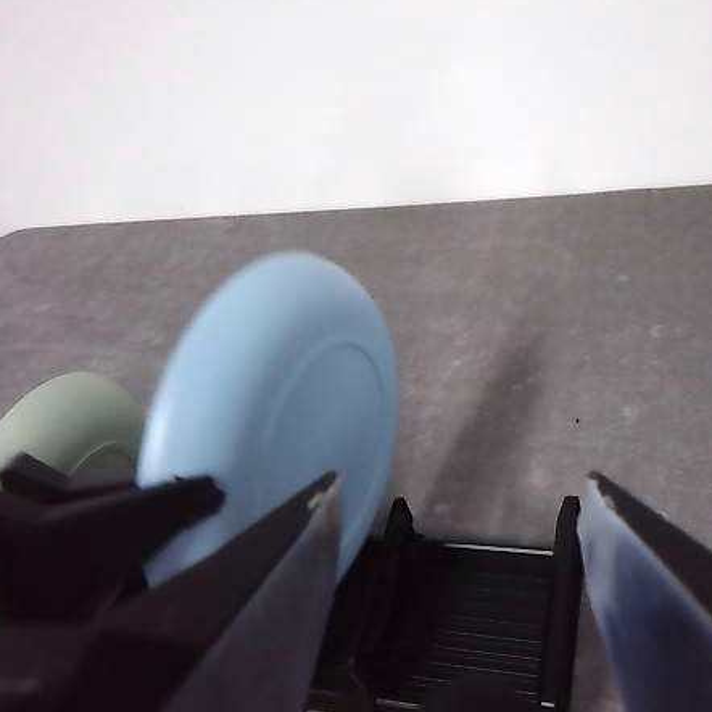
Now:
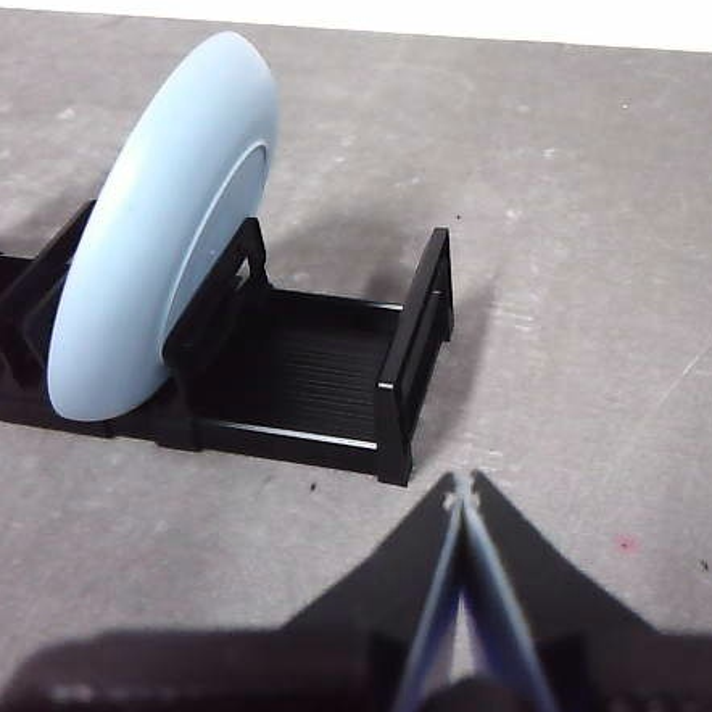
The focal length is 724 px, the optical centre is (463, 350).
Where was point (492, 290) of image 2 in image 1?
hidden
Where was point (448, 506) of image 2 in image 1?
on the gripper
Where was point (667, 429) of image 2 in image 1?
out of view
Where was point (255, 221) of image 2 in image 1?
[402, 501]
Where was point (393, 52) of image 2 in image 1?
[489, 224]
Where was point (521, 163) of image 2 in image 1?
[629, 347]
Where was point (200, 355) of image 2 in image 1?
[373, 637]
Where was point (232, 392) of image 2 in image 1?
[402, 656]
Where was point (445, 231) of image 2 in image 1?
[576, 501]
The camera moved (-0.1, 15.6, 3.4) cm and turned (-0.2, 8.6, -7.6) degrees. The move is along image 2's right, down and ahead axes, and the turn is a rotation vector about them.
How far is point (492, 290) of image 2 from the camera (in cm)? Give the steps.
In image 1: hidden, so can't triangulate
Depth ~ 47.7 cm
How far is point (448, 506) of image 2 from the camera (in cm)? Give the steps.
In image 1: it moves with the camera, so can't triangulate
Depth ~ 11.2 cm
